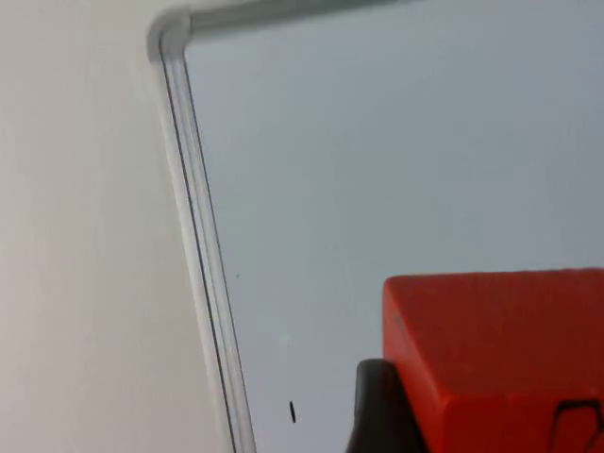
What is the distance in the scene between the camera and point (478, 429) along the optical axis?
0.297 ft

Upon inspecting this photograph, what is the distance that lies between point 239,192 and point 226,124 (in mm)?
40

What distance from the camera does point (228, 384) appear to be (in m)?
0.313

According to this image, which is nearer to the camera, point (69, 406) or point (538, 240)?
point (69, 406)

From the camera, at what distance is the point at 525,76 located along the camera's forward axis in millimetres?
342

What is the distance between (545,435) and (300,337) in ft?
0.759

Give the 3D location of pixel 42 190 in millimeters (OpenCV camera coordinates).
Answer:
(-142, -26, 317)

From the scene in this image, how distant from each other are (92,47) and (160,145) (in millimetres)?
67

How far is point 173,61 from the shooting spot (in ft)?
1.067

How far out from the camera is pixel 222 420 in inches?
12.25

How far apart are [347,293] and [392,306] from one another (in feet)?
0.654

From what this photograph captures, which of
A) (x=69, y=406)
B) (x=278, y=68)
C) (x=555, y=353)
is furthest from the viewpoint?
(x=278, y=68)

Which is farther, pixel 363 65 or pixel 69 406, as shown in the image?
pixel 363 65

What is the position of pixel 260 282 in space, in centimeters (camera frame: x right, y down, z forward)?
(-2.4, 2.5, 31.9)

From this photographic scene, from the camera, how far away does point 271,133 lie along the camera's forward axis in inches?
12.88

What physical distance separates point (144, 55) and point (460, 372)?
28.6cm

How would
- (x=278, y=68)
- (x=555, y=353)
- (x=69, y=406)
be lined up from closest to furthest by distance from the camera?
(x=555, y=353) < (x=69, y=406) < (x=278, y=68)

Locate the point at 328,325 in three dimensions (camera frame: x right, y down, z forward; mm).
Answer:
(13, 49, 319)

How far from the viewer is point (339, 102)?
33.2 cm

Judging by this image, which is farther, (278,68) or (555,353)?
(278,68)

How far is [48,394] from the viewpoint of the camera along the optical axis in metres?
0.307

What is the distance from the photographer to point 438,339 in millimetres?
105

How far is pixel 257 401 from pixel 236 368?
0.068ft
